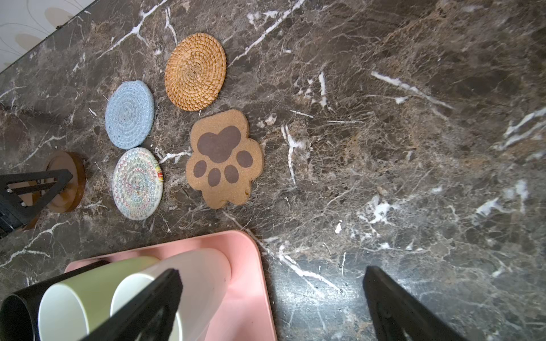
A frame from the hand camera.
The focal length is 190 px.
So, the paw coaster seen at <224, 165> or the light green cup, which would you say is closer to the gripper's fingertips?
The paw coaster
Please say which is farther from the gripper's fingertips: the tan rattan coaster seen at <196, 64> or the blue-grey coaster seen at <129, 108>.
The blue-grey coaster
